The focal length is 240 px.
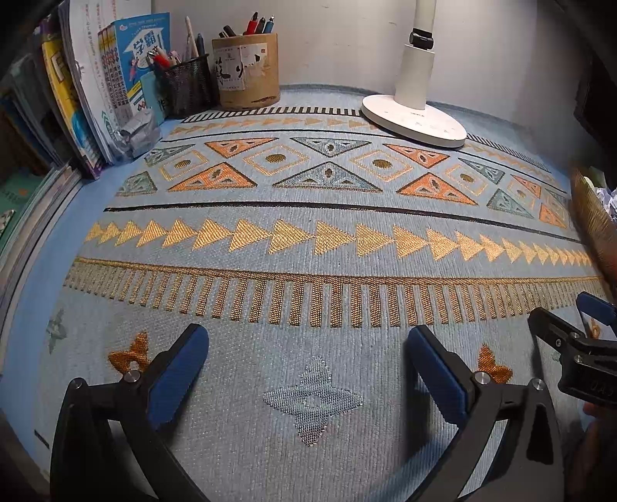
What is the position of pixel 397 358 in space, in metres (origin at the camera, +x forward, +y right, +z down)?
(0.105, 0.046, 0.050)

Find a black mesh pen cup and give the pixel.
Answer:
(185,87)

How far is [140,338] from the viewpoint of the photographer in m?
0.11

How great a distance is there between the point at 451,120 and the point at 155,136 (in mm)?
426

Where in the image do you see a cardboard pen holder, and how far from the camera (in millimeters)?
[247, 70], 238 millimeters

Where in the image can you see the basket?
[594, 216]

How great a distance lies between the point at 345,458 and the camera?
0.08 m

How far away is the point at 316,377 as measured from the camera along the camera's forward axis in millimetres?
101

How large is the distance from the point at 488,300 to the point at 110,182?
0.39 m

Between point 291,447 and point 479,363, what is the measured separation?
110mm

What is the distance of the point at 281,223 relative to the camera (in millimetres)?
157

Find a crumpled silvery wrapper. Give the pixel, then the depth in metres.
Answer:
(139,131), 0.210 metres

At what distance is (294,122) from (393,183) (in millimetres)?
151

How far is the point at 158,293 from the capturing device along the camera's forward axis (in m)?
0.13

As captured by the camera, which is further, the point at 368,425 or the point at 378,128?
the point at 378,128

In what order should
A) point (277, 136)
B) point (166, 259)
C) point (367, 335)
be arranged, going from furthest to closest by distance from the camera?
point (277, 136) > point (166, 259) > point (367, 335)

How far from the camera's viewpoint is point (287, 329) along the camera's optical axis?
116mm

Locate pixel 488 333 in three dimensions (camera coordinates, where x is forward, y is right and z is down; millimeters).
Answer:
(108, 112, 46)

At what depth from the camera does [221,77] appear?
251 mm

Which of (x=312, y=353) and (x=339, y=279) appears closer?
(x=312, y=353)

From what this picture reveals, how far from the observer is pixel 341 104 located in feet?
0.99
